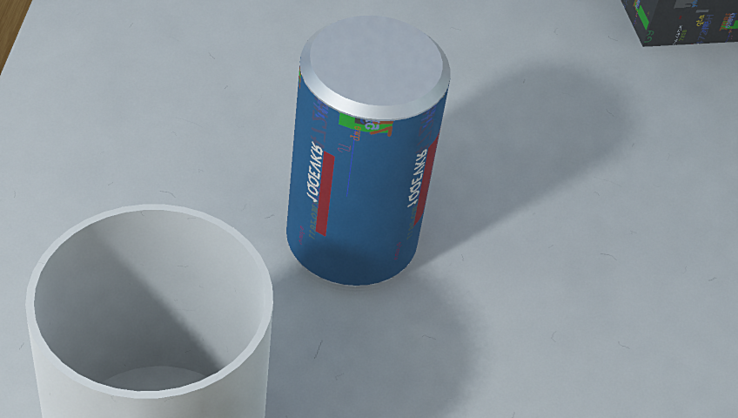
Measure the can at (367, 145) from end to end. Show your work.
Physical size: about 13.2 cm
Edges: (356, 285), (379, 16)
Size in the image = sqrt((379 - 356)^2 + (285 - 16)^2) = 270 px
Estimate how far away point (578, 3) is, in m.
0.807
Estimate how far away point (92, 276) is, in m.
0.532
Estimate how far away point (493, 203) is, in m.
0.690
